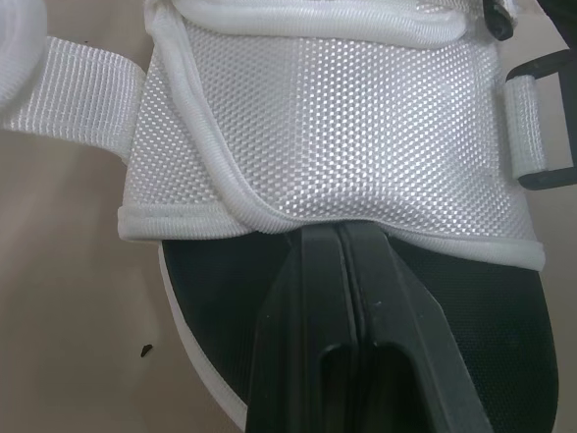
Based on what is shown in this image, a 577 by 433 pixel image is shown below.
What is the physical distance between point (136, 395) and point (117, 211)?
4.8cm

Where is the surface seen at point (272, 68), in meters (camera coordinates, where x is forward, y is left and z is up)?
(0.097, 0.004, 0.037)

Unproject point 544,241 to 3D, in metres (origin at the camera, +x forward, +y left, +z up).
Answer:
(0.110, -0.075, -0.007)

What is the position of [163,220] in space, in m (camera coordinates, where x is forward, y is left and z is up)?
(0.094, 0.030, -0.001)

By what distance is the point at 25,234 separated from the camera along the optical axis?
10.7 centimetres

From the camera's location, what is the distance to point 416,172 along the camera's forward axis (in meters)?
0.093

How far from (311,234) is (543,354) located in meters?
0.071

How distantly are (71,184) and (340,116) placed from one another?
8.2 centimetres

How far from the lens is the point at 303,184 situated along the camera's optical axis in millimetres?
86

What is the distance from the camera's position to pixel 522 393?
0.091 m

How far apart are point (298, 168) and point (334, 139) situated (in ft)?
0.037

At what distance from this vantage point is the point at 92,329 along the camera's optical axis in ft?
0.312

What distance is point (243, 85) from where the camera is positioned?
0.319 feet

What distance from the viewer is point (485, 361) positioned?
9.3 cm

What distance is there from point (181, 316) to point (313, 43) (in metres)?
0.076

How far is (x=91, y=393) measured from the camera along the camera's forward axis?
0.090m

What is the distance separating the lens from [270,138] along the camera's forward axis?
0.091 m
